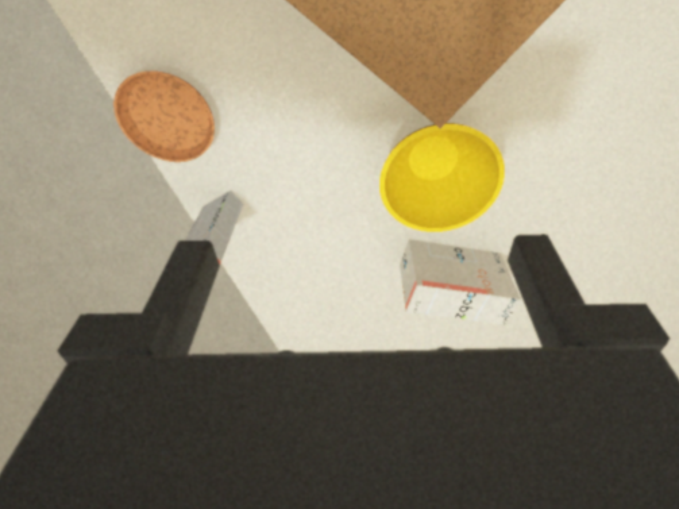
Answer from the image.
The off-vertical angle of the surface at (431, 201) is 34°.
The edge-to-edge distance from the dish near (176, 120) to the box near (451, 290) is 7.3 inches.
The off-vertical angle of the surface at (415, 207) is 30°.
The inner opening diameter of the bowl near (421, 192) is 3.2 inches.
